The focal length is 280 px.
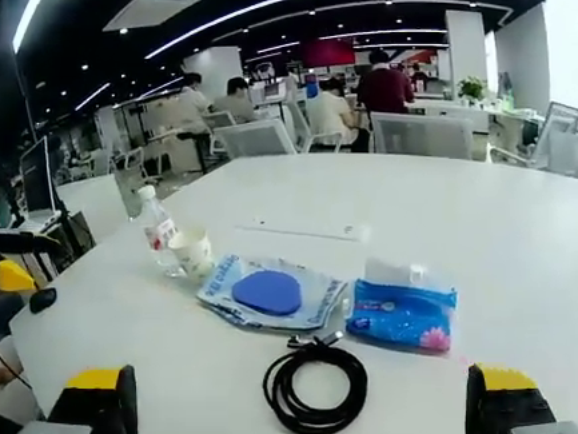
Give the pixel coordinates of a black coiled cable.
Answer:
[315, 385]

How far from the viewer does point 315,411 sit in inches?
9.42

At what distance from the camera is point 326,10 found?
4.24 metres

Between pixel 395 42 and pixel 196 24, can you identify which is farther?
pixel 395 42

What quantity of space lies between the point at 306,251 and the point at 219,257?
0.18 m

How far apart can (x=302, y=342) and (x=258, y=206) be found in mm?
480

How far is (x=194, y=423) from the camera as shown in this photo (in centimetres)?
24.2

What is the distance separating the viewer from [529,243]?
41.0cm

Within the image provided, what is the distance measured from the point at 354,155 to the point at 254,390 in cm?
95.7

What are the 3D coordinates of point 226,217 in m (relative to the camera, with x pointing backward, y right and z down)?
(-0.733, -0.164, -0.001)

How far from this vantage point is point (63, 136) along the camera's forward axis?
402.9 centimetres

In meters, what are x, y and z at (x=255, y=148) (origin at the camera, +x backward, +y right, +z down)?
(-1.310, -0.157, -0.324)

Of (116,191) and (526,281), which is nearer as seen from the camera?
(526,281)

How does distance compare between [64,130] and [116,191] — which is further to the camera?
[64,130]

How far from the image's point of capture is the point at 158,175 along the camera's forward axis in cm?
432.5

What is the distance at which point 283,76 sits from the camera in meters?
3.63

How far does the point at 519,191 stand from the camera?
24.22 inches

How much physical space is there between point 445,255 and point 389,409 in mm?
299
